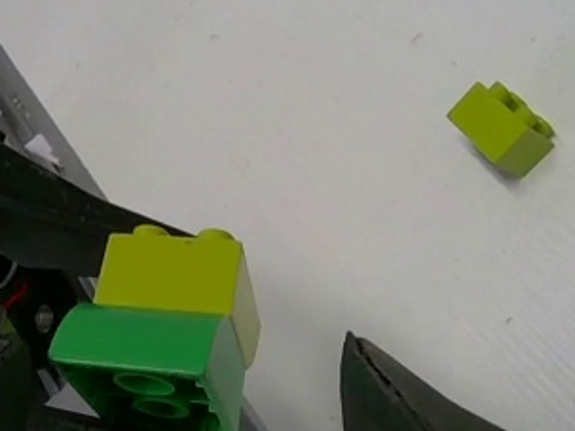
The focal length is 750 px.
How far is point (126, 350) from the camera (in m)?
0.15
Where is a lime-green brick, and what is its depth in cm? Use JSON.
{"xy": [492, 116], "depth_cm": 30.2}
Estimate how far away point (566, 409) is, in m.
0.30
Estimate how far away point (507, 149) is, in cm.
29.6
